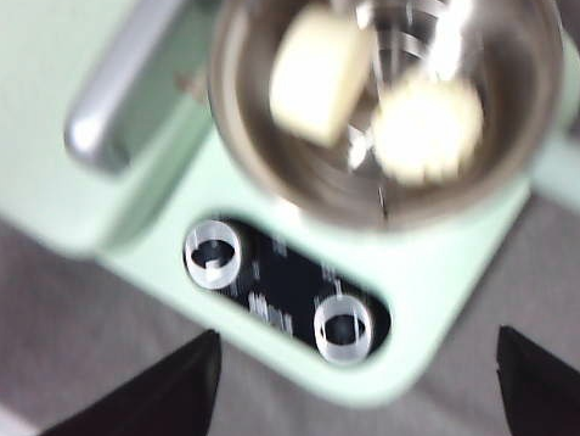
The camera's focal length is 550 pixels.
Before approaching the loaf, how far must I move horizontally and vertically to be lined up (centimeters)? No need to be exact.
Roughly 2 cm left and 4 cm up.
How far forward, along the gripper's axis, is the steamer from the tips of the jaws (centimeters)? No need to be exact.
15 cm forward.
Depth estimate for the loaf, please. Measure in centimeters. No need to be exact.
26 cm or so.
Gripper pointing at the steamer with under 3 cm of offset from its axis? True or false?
True.
